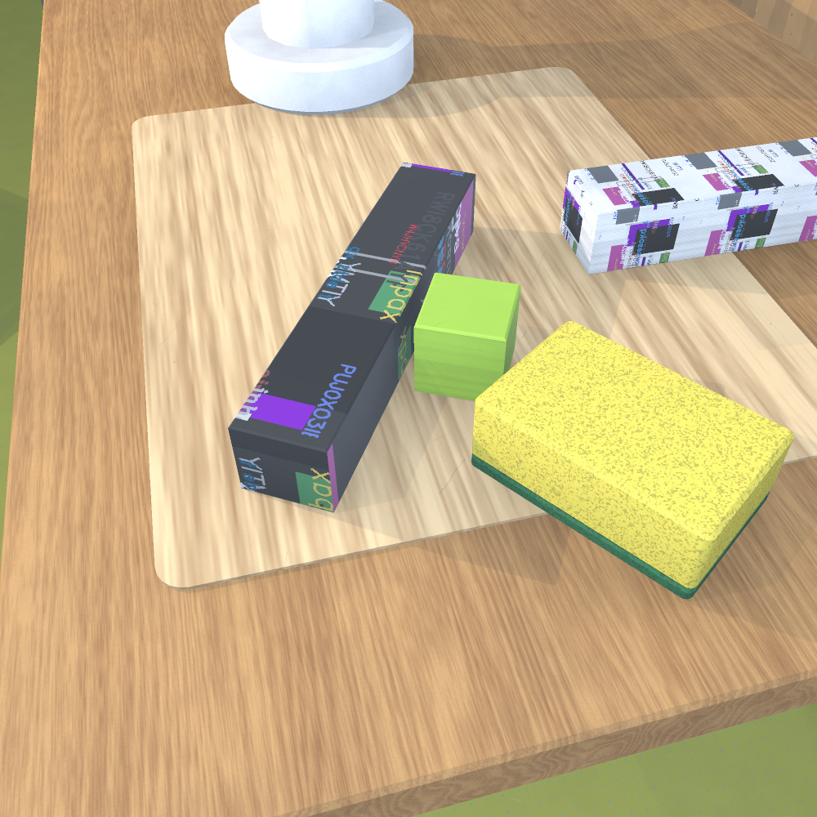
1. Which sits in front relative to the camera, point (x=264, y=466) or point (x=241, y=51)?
point (x=264, y=466)
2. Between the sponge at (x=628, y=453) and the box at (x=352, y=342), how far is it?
roughly 12.2 centimeters
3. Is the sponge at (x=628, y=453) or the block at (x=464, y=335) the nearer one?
the sponge
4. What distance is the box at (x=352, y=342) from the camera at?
roughly 36.4 centimeters
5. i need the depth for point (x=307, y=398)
roughly 34.1 centimeters
